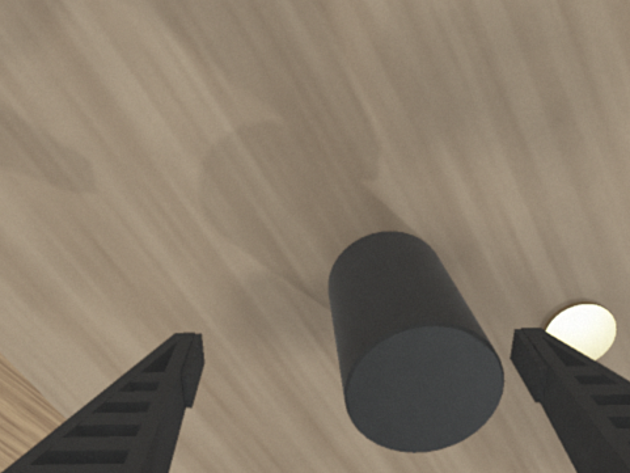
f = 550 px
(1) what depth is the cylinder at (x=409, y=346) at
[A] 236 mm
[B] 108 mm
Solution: [B] 108 mm
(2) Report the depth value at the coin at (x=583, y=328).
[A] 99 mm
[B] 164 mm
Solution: [B] 164 mm
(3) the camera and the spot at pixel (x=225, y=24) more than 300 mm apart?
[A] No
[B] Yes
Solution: [A] No
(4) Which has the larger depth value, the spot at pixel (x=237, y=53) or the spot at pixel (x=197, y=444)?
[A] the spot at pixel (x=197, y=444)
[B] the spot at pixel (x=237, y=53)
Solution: [A] the spot at pixel (x=197, y=444)
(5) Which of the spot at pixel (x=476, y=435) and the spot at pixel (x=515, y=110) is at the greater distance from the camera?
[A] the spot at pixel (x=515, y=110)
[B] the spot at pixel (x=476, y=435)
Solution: [B] the spot at pixel (x=476, y=435)
